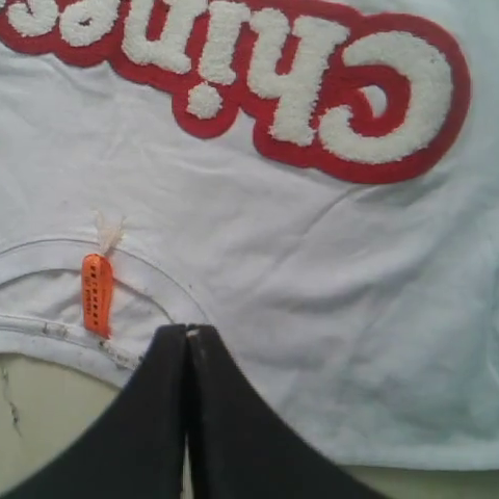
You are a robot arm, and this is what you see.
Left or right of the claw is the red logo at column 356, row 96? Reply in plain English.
Relative to the end effector, the red logo at column 356, row 96 falls on the right.
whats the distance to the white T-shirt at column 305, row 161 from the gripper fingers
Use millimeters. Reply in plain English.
The white T-shirt at column 305, row 161 sits 182 millimeters from the gripper's fingertips.
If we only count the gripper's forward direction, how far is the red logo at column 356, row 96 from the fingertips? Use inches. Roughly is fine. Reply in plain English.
Along the tool axis, the red logo at column 356, row 96 sits beyond the tool tip by 7 inches.
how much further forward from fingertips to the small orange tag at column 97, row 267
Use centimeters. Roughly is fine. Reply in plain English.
The remaining forward travel before the fingers are even with the small orange tag at column 97, row 267 is 17 centimeters.
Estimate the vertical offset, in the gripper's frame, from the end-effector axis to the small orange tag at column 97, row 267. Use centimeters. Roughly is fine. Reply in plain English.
The TCP, moving up or down in gripper coordinates to center on the small orange tag at column 97, row 267, needs to go 5 centimeters down.
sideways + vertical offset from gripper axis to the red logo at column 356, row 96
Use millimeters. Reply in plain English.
Aligning the claw with the red logo at column 356, row 96 in the end effector's frame takes 88 millimeters right and 41 millimeters up.
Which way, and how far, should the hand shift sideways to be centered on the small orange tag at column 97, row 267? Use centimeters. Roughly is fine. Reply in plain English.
The sideways correction needed to align the end effector with the small orange tag at column 97, row 267 is 5 centimeters left.
